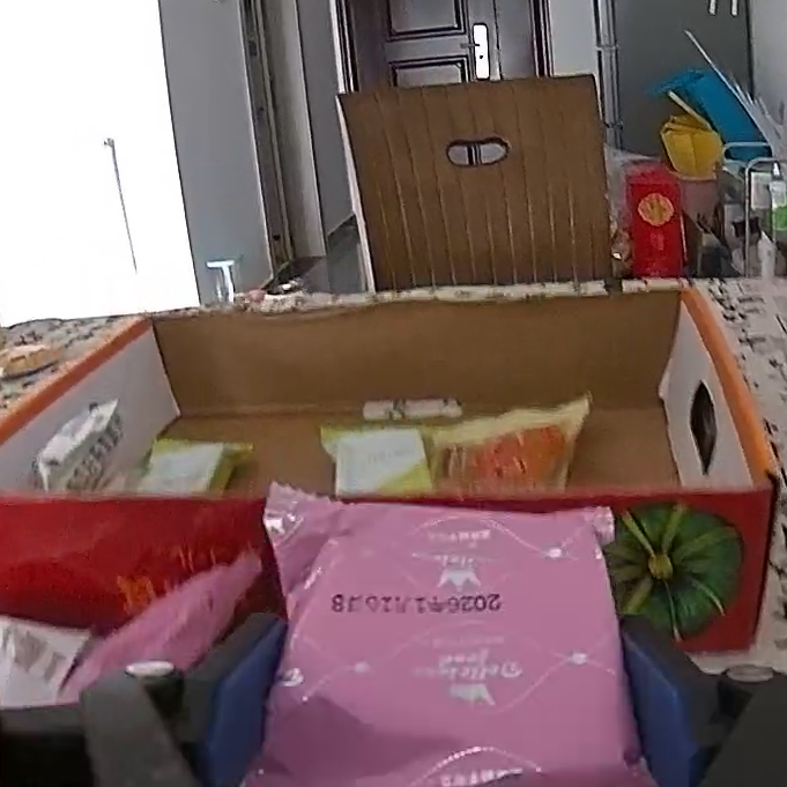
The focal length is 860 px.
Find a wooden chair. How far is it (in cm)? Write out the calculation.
Location: (484, 186)
Edge pixels: (357, 191), (606, 176)
Size in pixels = √((606 − 357)² + (191 − 176)²) = 249 px
Physical size ≈ 37.3 cm
Depth = focal length × physical size / size in pixels = 860 × 37.3 / 249 = 128.8 cm
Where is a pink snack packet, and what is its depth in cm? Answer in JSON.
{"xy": [450, 672], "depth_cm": 12.3}
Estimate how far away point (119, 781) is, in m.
0.069
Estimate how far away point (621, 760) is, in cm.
11.0
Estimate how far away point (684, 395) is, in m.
0.426
